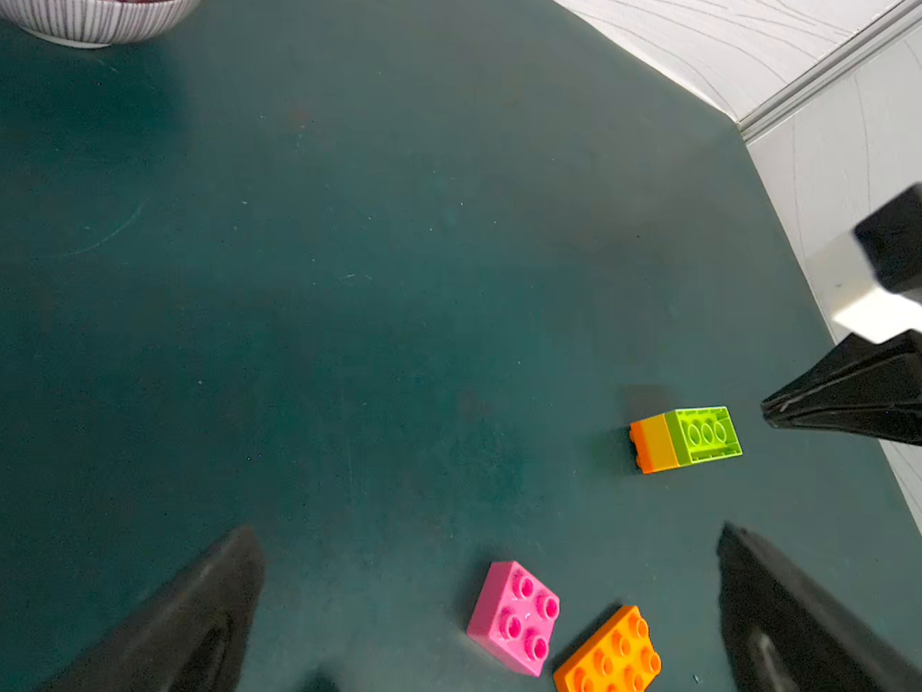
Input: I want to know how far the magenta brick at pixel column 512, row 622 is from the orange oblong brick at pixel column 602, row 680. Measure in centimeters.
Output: 6.6 cm.
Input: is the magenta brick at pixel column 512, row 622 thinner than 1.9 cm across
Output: No.
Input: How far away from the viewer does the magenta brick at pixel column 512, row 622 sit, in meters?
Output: 0.206 m.
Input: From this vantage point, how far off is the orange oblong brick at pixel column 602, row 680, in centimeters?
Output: 23.0 cm.
